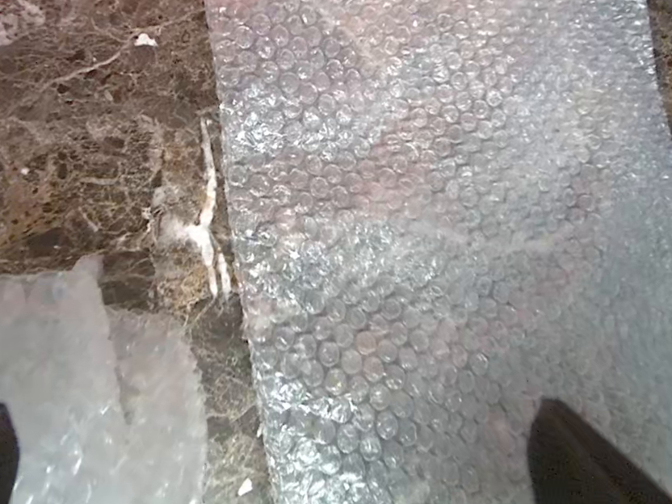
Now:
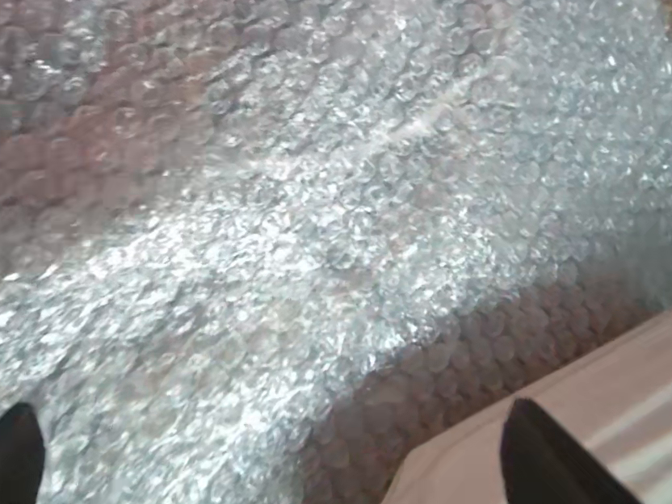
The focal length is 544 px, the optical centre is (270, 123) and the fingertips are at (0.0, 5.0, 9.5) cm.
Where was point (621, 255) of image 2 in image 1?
[661, 388]
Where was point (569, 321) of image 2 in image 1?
[625, 425]
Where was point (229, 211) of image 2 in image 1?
[430, 252]
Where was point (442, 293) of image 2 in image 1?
[544, 361]
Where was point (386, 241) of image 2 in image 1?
[515, 309]
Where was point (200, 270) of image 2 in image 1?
[407, 283]
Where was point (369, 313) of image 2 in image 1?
[500, 353]
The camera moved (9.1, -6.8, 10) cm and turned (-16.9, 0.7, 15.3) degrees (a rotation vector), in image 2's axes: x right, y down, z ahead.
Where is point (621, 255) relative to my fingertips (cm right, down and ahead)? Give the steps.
Match in image 1: (661, 388)
Lens distortion: small, but non-square pixels can throw off triangulation
Estimated depth ≈ 23.0 cm
Right of the camera ≈ 14.9 cm
Down from the camera ≈ 5.3 cm
From the fingertips = (right, down, depth) - fingertips = (14.9, 5.3, 23.0) - (0.0, 5.0, 9.5) = (14.9, 0.3, 13.5) cm
Between the fingers? no
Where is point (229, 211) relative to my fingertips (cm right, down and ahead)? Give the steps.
Match in image 1: (430, 252)
Lens distortion: small
With the camera's turn undone = (430, 252) rotated by (16.9, -0.7, -15.3) degrees = (427, 46)
Parallax in x = 427 - 229 = 198 px
Pixels from centre = 427 - 270 = 157 px
Depth = (focal length * move right - pixels from centre * move ahead) / parallax = (544 * 9.1 - 157 * 10) / 198 = (4950.4 - 1570) / 198 = 3380.4 / 198 = 17.1 cm
Right of the camera ≈ -1.3 cm
Down from the camera ≈ 2.6 cm
From the fingertips = (right, down, depth) - fingertips = (-1.3, 2.6, 17.1) - (0.0, 5.0, 9.5) = (-1.3, -2.4, 7.6) cm
Between the fingers? no
